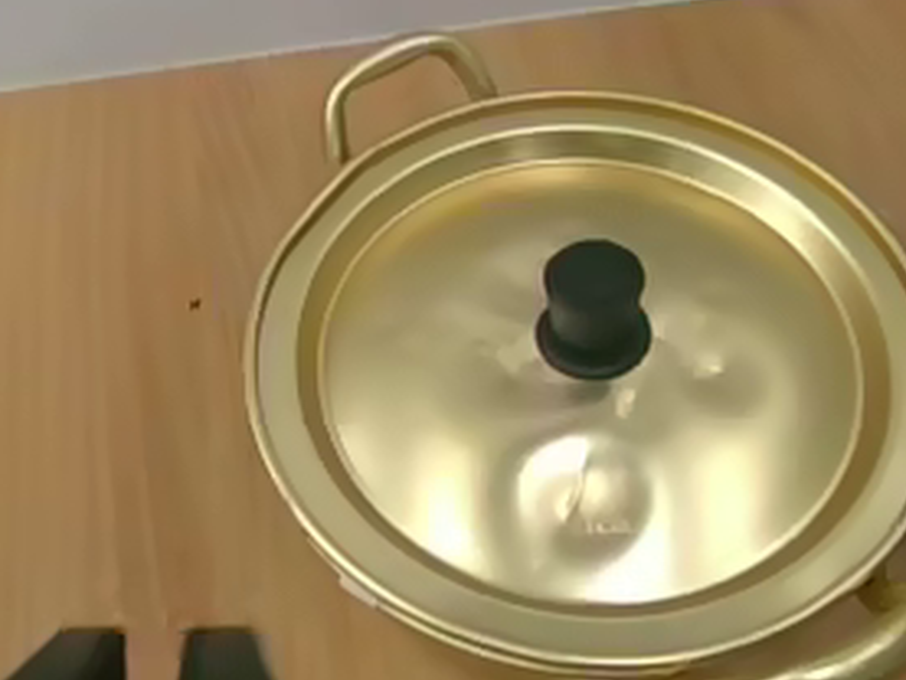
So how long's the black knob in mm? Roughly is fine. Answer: 34
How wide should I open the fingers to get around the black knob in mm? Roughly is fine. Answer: 22
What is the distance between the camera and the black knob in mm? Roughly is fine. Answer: 292
